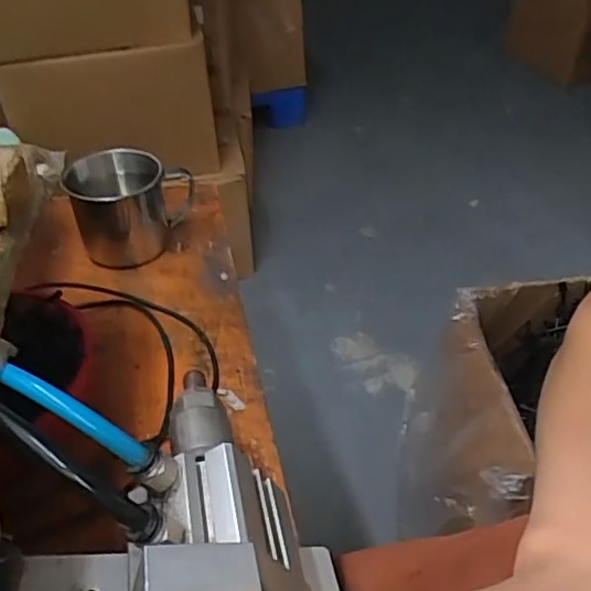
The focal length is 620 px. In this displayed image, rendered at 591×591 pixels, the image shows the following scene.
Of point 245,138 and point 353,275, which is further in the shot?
point 245,138

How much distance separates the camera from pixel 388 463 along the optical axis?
1213 millimetres

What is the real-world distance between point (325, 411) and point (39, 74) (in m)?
0.885

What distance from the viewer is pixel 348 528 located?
1134 mm

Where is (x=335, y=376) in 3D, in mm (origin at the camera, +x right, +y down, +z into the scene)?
(92, 185, 1417)

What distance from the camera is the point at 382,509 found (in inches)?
45.44

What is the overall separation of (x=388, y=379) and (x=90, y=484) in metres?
1.222

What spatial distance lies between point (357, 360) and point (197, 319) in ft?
3.404

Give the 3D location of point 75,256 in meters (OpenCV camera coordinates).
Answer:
(-0.178, -0.032, 0.502)

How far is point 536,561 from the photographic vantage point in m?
0.236

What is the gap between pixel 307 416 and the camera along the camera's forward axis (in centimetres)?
130.1

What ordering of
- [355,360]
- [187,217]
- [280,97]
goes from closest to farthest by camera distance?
[187,217] → [355,360] → [280,97]

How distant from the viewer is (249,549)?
0.213 meters

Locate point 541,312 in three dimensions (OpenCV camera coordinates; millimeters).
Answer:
(363, 25, 913)

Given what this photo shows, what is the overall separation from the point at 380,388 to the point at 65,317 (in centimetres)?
106.5

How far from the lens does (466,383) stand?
0.810 meters

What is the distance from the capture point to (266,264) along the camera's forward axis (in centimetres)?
176.0

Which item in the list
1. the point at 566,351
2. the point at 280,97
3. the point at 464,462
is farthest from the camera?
the point at 280,97

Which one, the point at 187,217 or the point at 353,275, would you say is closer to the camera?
the point at 187,217

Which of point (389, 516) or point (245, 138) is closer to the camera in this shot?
point (389, 516)

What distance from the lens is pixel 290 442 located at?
49.29 inches

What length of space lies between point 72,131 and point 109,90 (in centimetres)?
18.3

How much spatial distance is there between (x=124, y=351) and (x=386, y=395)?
1000 mm
